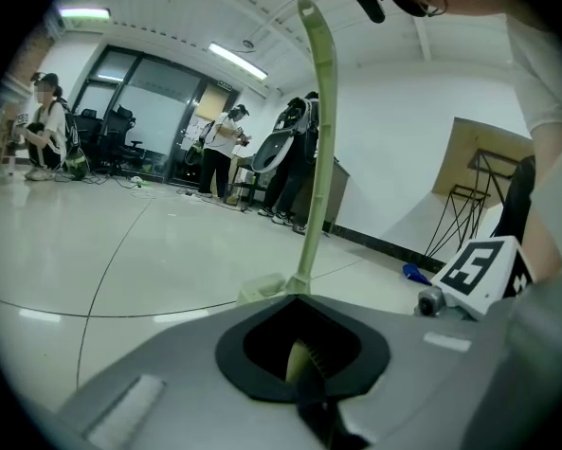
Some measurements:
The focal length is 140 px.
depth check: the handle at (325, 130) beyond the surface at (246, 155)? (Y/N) N
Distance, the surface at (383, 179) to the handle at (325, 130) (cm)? 160.7 cm
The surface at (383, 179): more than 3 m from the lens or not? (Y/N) N
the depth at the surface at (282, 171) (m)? 1.447 m
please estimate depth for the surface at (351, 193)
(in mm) 1533 mm
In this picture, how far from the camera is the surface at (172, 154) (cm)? 239.7 cm
